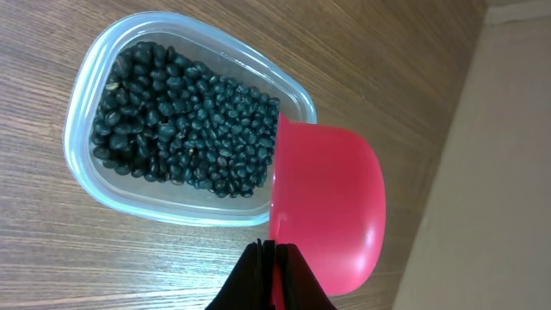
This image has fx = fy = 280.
[INFO] distance the red scoop near (331, 198) to the point at (507, 87) (cm): 51.9
[INFO] sensor-to-red scoop near (331, 198) distance (cm): 11.6
[INFO] lens-to-point at (445, 41) distance (cm): 44.7
[INFO] 3D distance between the point at (445, 41) and the point at (202, 289) (cm): 50.2
[INFO] depth reading for the point at (39, 23) (cm): 17.8
[INFO] nearer to lens (the point at (202, 289) / the point at (445, 52)): point at (202, 289)
